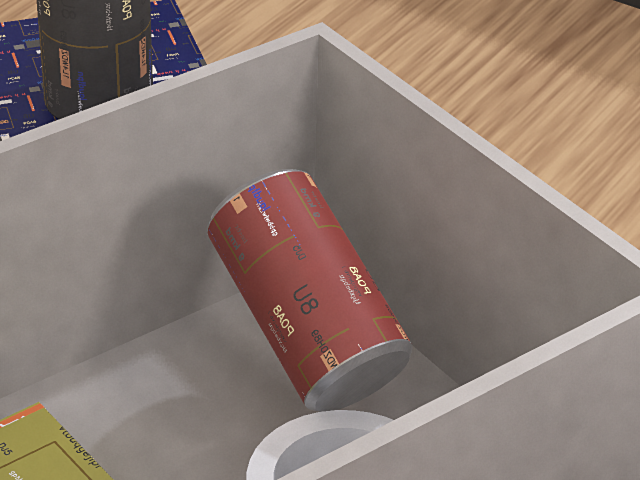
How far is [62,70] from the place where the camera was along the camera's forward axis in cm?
126.0

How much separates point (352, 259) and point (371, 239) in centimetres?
11.6

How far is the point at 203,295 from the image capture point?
1.17 metres

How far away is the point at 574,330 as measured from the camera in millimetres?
911

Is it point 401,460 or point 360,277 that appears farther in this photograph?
point 360,277

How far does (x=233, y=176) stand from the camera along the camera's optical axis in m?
1.13

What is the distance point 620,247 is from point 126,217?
293 mm

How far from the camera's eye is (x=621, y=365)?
93.7 cm

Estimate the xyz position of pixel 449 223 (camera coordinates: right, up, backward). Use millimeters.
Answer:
(72, 9, -1075)

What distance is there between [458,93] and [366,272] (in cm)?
36.9

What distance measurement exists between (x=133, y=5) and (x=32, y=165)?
237mm

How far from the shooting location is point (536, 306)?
3.395 ft

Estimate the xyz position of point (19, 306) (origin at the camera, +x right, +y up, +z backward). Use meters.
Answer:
(-0.169, -0.037, -1.080)

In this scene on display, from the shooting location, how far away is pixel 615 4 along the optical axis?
1483 millimetres

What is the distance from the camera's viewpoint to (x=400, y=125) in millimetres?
1080

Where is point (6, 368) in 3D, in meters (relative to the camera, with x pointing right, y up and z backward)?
(-0.179, -0.073, -1.099)

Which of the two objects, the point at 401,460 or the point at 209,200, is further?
the point at 209,200

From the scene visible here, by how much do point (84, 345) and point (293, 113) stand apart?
0.18 m

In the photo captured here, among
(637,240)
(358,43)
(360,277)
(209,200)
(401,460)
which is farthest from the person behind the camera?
(358,43)

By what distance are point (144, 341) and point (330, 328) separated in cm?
18.2

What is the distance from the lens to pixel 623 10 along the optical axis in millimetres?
1476

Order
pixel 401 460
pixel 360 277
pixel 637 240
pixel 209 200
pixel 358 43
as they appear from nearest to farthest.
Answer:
pixel 401 460 < pixel 360 277 < pixel 209 200 < pixel 637 240 < pixel 358 43

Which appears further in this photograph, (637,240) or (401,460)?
(637,240)
